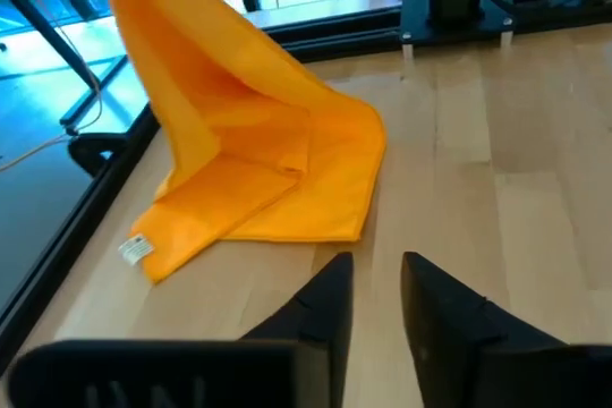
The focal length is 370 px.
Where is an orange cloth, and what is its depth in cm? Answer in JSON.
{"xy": [277, 139], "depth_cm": 36.3}
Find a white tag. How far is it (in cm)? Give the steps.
Pixel: (135, 248)
Edge pixels: (124, 257), (146, 240)
Size in the image = sqrt((146 - 124)^2 + (257 - 240)^2) = 28 px
True size: about 2.3 cm
Distance from the camera = focal length * true size / size in the image = 370 * 2.3 / 28 = 30.4 cm
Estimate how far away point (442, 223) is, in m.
0.28
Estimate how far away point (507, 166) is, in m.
0.30
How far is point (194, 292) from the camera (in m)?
0.29
